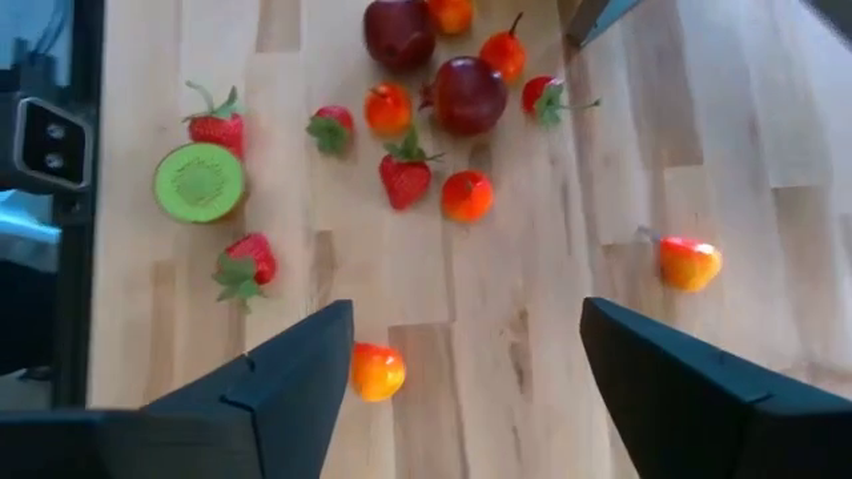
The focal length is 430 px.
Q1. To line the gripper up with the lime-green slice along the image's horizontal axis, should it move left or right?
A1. Left

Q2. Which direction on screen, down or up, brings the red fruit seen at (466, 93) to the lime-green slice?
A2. Down

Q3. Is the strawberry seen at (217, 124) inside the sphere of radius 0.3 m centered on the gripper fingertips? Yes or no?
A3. Yes

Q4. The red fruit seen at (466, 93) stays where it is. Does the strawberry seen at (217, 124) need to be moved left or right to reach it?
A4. Right

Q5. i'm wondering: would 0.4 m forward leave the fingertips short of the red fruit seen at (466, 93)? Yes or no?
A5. No

